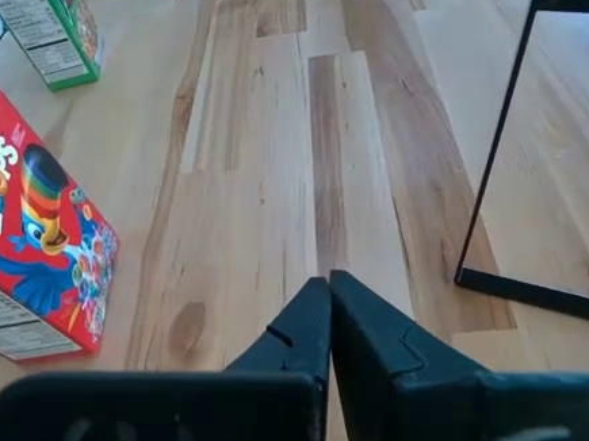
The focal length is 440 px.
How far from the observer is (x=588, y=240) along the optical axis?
217 millimetres

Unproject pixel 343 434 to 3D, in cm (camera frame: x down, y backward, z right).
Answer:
(8.7, -18.0, 2.0)

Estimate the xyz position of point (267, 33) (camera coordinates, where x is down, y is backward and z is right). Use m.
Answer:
(-0.160, -0.373, -0.024)

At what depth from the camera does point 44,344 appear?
0.654 feet

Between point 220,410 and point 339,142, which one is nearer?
point 220,410

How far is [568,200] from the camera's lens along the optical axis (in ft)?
0.76

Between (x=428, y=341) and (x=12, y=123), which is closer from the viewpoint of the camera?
(x=428, y=341)

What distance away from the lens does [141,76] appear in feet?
1.19

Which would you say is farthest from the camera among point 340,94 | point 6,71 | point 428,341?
point 6,71

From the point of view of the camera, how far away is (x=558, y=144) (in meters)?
0.26

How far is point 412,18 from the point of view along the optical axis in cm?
35.6

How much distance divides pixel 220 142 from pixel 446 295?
0.572 ft

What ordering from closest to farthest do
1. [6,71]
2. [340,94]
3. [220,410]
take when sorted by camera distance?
[220,410], [340,94], [6,71]

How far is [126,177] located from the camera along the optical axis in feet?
0.95

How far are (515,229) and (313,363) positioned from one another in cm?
19.8

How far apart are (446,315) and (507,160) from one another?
107mm

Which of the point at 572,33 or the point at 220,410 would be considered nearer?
the point at 220,410

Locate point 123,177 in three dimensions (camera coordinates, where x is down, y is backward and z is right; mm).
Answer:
(-28, -290, -114)

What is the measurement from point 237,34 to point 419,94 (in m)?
0.17

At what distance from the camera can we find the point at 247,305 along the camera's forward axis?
0.22m

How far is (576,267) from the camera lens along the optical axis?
0.686ft

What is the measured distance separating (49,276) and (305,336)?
0.16m

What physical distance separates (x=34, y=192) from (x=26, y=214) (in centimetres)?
1.2
